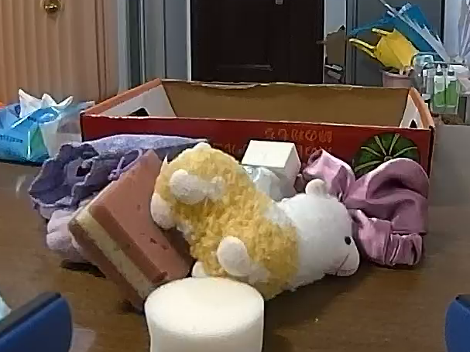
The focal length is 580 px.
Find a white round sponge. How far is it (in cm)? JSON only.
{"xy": [205, 326], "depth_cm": 26.4}
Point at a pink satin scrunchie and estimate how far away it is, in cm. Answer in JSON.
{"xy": [385, 203], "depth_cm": 39.4}
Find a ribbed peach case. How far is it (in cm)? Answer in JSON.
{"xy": [33, 18], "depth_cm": 71.9}
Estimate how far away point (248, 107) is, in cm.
72.3
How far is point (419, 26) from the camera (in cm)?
264.0
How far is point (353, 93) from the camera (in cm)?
69.9
